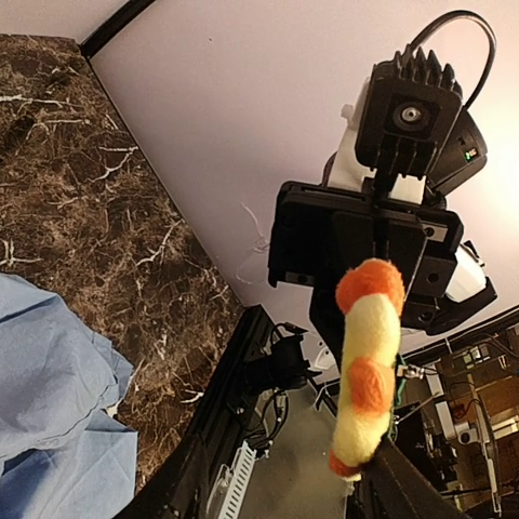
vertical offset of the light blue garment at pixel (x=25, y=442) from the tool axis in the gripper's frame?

down 0.106 m

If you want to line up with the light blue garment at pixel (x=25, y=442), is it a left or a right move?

left

